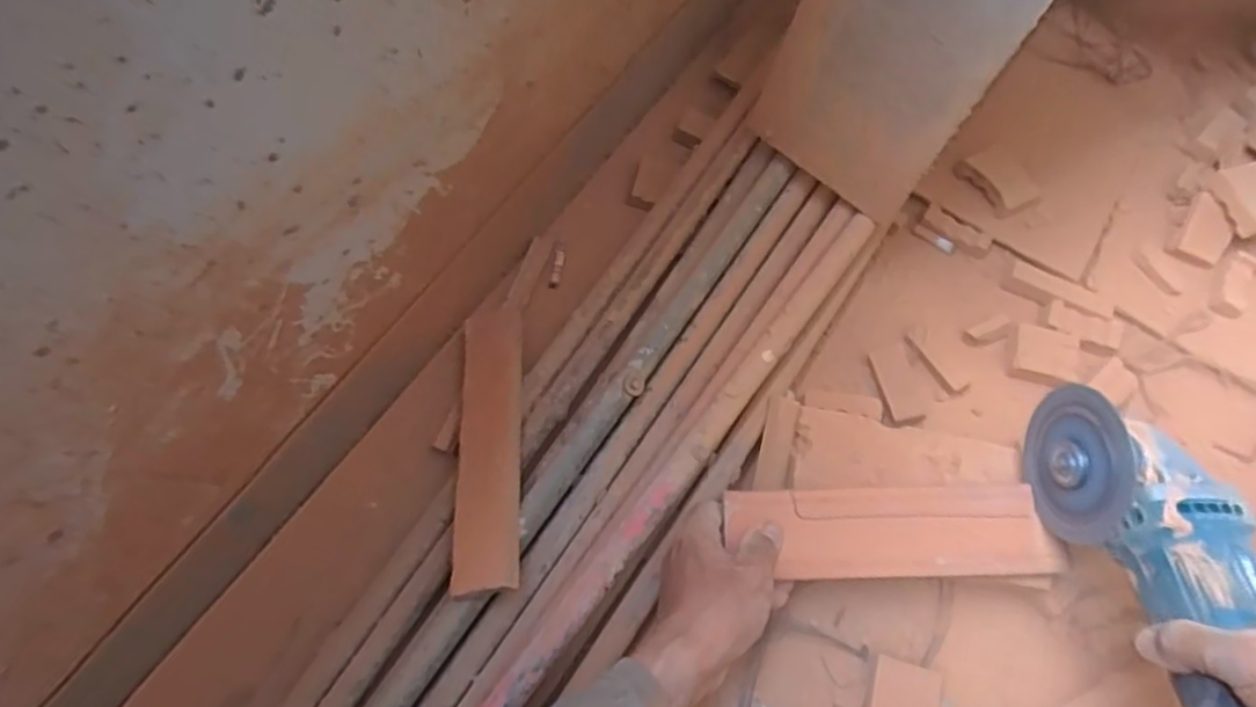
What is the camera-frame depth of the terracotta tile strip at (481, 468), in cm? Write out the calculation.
Opposite edges: (500, 305), (483, 593)
Physical size across the view: about 20.8 cm
Size in pixels = sqrt((500 - 483)^2 + (593 - 305)^2) = 289 px
Focal length: about 690 px
Depth = focal length * physical size / size in pixels = 690 * 20.8 / 289 = 49.7 cm
